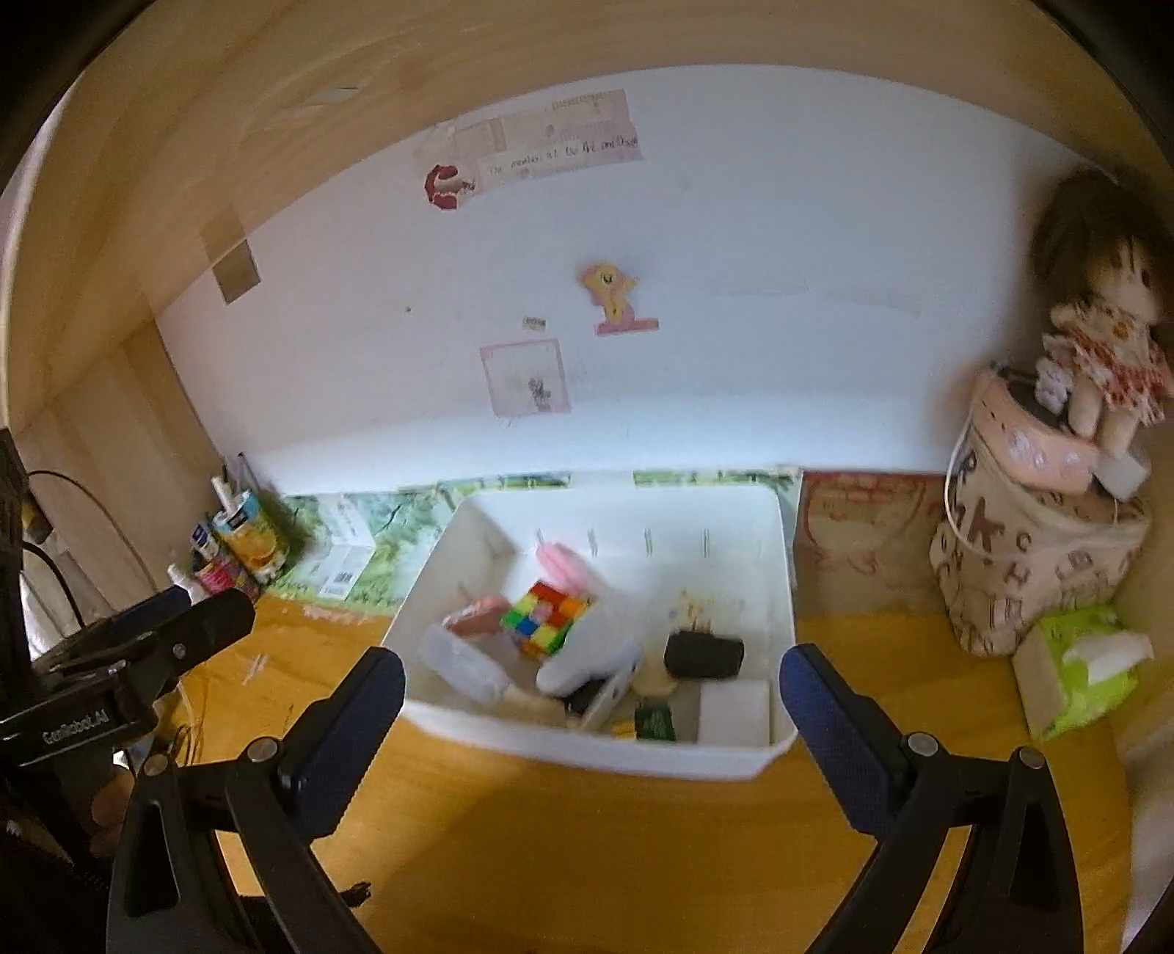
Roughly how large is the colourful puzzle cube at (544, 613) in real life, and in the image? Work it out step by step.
True span: about 6.2 cm
Edge pixels: (519, 649), (561, 590)
Span in the image = sqrt((561 - 519)^2 + (649 - 590)^2) = 72 px
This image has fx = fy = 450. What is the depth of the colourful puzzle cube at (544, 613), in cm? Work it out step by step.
Depth = focal length * true span / span in the image = 450 * 6.2 / 72 = 38.8 cm
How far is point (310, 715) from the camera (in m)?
0.072
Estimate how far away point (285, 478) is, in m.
0.525
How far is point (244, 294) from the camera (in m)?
0.342
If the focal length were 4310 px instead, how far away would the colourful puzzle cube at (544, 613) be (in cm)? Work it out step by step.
Depth = focal length * true span / span in the image = 4310 * 6.2 / 72 = 371.1 cm
